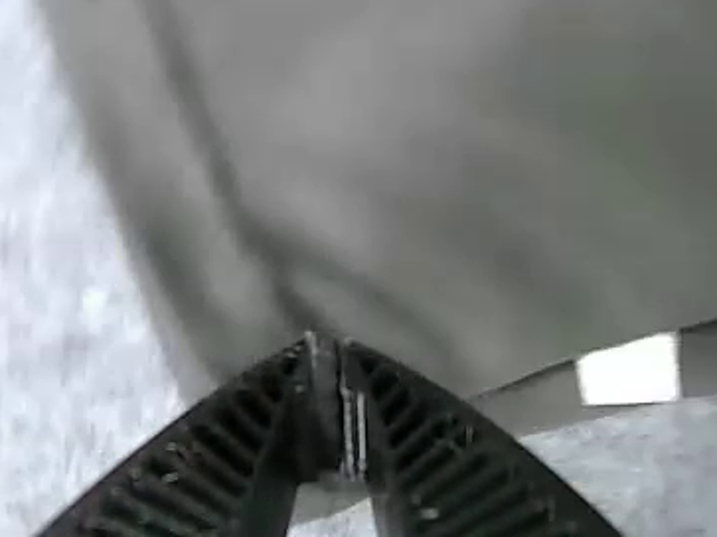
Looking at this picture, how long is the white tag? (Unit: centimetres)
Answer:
1.7
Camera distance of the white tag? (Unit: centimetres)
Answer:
14.8
